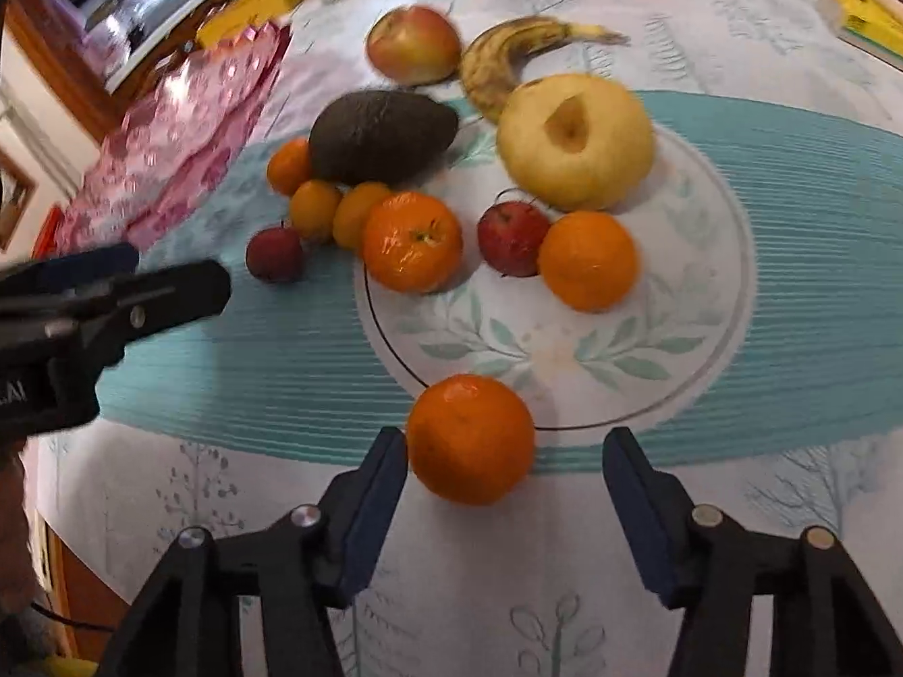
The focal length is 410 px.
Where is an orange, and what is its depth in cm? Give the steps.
Location: (468, 427)
Endpoints: (470, 374), (470, 504)
Apparent size = 504 - 374 = 130 px
Real size ≈ 4.4 cm
Depth = focal length * real size / apparent size = 410 * 4.4 / 130 = 13.9 cm
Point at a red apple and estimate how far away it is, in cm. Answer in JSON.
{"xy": [415, 46], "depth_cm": 21.9}
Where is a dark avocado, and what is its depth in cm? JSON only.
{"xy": [370, 134], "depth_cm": 18.5}
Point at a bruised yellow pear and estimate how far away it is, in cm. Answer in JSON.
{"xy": [572, 134], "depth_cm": 16.2}
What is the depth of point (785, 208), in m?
0.185
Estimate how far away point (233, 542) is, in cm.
6.5
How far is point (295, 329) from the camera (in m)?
0.192
